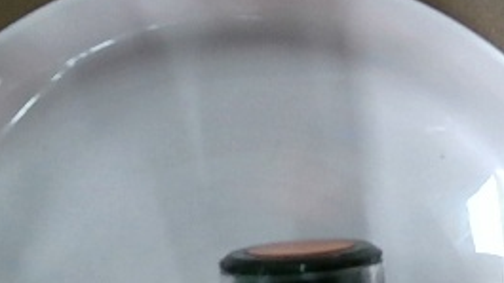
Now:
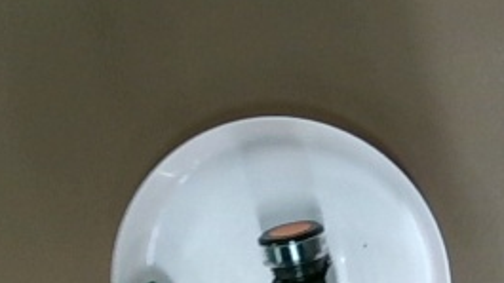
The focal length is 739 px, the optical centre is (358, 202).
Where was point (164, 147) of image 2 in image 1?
out of view
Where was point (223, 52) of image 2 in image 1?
out of view
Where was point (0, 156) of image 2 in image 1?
out of view
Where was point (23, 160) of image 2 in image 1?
out of view
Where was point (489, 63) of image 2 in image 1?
out of view
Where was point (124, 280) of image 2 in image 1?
out of view
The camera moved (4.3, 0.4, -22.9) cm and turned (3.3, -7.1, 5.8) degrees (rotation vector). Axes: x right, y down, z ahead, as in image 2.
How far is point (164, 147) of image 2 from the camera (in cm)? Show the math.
Match in image 1: out of view, so can't triangulate
Estimated depth ~ 41.0 cm
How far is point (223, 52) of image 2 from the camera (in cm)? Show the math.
Match in image 1: out of view, so can't triangulate
Estimated depth ~ 40.1 cm
